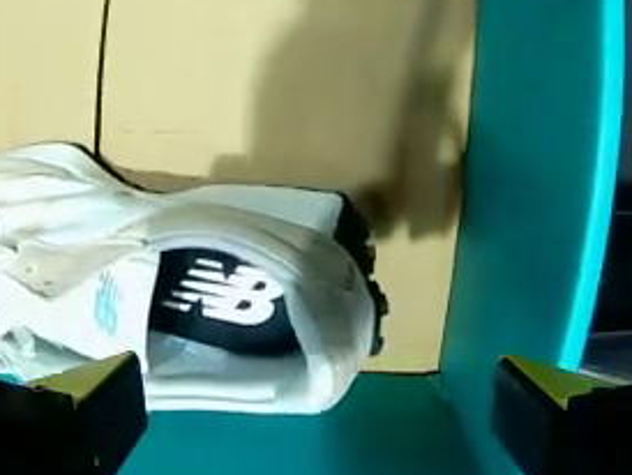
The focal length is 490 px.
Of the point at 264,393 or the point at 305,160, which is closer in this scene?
the point at 264,393

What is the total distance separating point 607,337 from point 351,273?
0.718 ft

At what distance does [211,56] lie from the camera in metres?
0.25

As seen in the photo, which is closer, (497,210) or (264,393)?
(264,393)

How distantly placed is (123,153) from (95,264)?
4.43 inches

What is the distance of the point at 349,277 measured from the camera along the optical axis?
20.3cm

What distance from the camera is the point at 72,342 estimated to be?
184 mm

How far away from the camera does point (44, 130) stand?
0.26 metres

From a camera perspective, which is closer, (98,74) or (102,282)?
(102,282)

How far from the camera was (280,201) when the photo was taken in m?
0.25

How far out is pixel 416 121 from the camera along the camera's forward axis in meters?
0.26

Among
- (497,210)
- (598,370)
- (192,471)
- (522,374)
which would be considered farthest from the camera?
(598,370)

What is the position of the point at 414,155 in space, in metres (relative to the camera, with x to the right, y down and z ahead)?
(0.054, -0.045, 0.265)

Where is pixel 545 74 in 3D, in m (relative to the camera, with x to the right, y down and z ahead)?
(0.089, -0.062, 0.166)

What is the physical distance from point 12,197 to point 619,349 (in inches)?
15.42

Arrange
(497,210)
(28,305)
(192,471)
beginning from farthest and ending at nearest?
1. (497,210)
2. (192,471)
3. (28,305)

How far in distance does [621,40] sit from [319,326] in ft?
0.47

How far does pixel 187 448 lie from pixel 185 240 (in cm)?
10.2

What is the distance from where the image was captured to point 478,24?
24.3 centimetres

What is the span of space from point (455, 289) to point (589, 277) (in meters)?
0.13

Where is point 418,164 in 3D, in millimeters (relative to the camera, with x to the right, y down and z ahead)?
(57, -40, 266)

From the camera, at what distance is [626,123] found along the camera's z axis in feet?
0.86

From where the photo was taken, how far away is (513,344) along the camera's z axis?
189 millimetres
